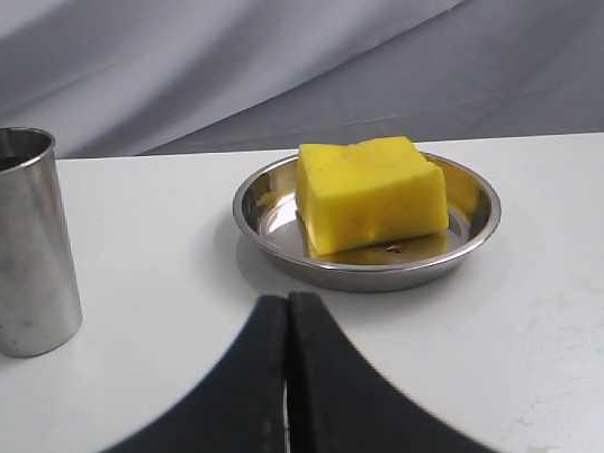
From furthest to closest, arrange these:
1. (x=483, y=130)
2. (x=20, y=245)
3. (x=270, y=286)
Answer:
(x=483, y=130)
(x=270, y=286)
(x=20, y=245)

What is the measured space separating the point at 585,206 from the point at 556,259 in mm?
103

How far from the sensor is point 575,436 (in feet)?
1.036

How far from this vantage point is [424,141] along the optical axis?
1167 millimetres

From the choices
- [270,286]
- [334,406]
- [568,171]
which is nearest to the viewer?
[334,406]

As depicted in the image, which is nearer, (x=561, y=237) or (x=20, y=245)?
(x=20, y=245)

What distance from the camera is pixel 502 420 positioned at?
326mm

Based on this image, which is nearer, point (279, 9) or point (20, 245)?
point (20, 245)

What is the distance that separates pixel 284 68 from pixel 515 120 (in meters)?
0.494

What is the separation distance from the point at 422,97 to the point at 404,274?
784mm

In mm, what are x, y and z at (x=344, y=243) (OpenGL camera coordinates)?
(36, -14, -467)

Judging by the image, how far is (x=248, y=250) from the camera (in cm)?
49.0

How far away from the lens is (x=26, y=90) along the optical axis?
3.259ft

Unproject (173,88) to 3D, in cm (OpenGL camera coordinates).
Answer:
(-24.1, 26.0, -102.5)

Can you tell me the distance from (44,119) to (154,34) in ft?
0.881

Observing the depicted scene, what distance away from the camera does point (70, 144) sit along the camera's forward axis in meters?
1.058

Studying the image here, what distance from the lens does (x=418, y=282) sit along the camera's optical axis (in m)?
0.427

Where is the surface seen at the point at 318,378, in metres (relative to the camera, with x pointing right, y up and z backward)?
(0.002, -0.022, -0.082)

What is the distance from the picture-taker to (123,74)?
1007 millimetres

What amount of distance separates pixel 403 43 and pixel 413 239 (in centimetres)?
67.5

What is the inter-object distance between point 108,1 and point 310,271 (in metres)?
0.749

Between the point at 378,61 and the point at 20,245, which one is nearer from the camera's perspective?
the point at 20,245

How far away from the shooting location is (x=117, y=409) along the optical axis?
1.125 ft
